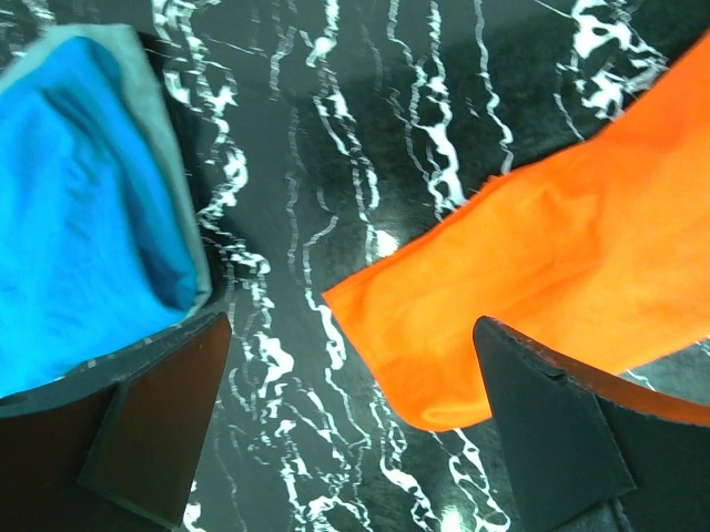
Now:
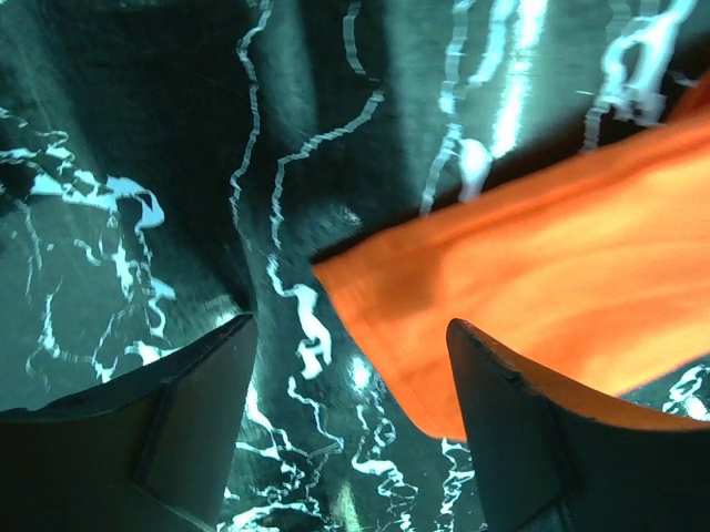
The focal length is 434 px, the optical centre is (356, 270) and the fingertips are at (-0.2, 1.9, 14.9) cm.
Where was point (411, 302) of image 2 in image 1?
[367, 312]
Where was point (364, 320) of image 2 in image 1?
[349, 325]
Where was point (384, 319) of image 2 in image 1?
[359, 324]
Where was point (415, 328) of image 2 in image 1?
[376, 331]
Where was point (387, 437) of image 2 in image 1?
[401, 444]
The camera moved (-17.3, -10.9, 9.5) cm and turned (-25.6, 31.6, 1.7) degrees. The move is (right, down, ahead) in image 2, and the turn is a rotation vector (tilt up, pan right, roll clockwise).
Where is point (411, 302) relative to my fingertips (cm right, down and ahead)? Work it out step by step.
In image 1: (367, 312)
Lens distortion: small
Without the rotation = (367, 312) rotated by (25.6, -31.6, -1.7) degrees = (89, 100)
Parallax in x = 89 - 411 = -322 px
Pixels from centre = 89 - 356 = -267 px
Depth = (focal length · move right - pixels from centre · move ahead) / parallax = (434 · (-17.3) - (-267) · 9.5) / (-322) = (-7508.2 - (-2536.5)) / (-322) = -4971.7 / (-322) = 15.4 cm
Right of the camera = (x - centre x) · depth / focal length = (411 - 356) · 15.4 / 434 = 2.0 cm
Down from the camera = (y - centre y) · depth / focal length = (302 - 270) · 15.4 / 434 = 1.1 cm
From the fingertips = (right, down, depth) - fingertips = (2.0, 1.1, 15.4) - (-0.2, 1.9, 14.9) = (2.2, -0.8, 0.5) cm
Between the fingers? maybe
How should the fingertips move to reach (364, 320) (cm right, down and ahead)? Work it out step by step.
In image 1: (349, 325)
Lens distortion: small
Without the rotation = (349, 325) rotated by (25.6, -31.6, -1.7) degrees = (65, 116)
Parallax in x = 65 - 364 = -299 px
Pixels from centre = 65 - 356 = -291 px
Depth = (focal length · move right - pixels from centre · move ahead) / parallax = (434 · (-17.3) - (-291) · 9.5) / (-299) = (-7508.2 - (-2764.5)) / (-299) = -4743.7 / (-299) = 15.9 cm
Right of the camera = (x - centre x) · depth / focal length = (364 - 356) · 15.9 / 434 = 0.3 cm
Down from the camera = (y - centre y) · depth / focal length = (320 - 270) · 15.9 / 434 = 1.8 cm
From the fingertips = (right, down, depth) - fingertips = (0.3, 1.8, 15.9) - (-0.2, 1.9, 14.9) = (0.5, -0.1, 1.0) cm
Between the fingers? maybe
